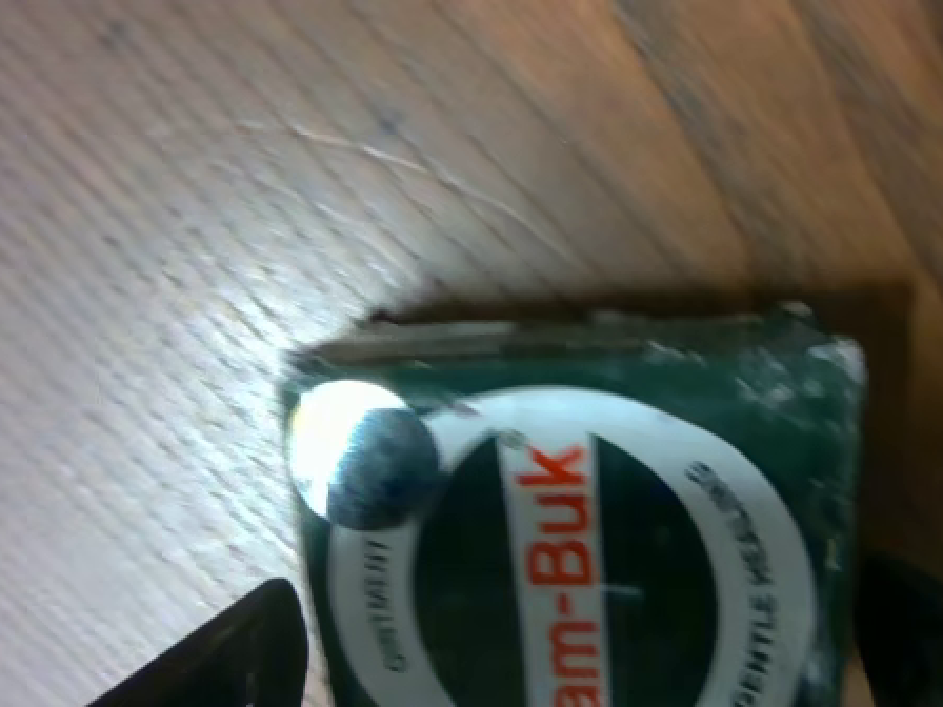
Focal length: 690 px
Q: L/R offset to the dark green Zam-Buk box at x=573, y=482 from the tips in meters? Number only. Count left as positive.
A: -0.002
